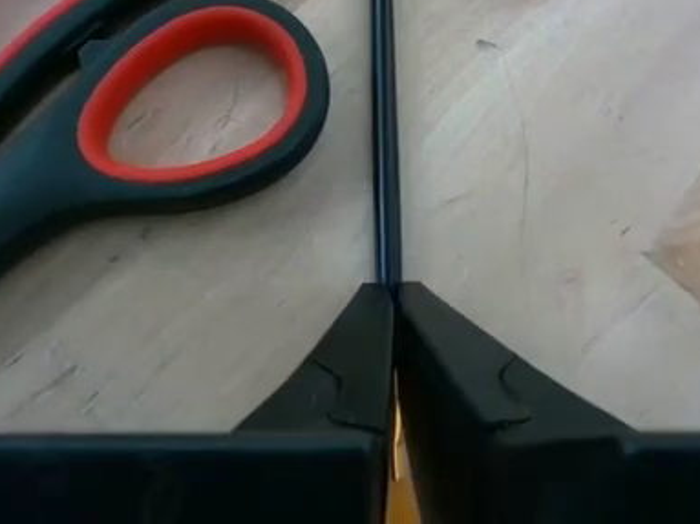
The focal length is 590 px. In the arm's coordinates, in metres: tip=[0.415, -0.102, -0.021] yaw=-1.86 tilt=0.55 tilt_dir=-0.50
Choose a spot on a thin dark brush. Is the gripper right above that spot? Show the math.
Thin dark brush: at (381, 70)
Spot straight below the gripper: (392, 306)
Gap right in the picture ≈ -0.002 m
Gap up in the picture ≈ 0.045 m
Picture right, in the arm's axes = (cos(yaw), sin(yaw)) = (cos(-1.86), sin(-1.86)) = (-0.285, -0.958)
Picture up, in the arm's axes = (-sin(yaw), cos(yaw)) = (0.958, -0.285)
Move = gap right × picture right + gap up × picture up = -0.002 × (-0.285, -0.958) + 0.045 × (0.958, -0.285) = (0.044, -0.011) m
New position = tip + move = (0.415, -0.102) + (0.044, -0.011) = (0.459, -0.113) m
Length of the move = √(0.044² + (-0.011)²) = 0.045 m
Lined up (within 0.02 m)? 0.045 ≥ 0.02, so no
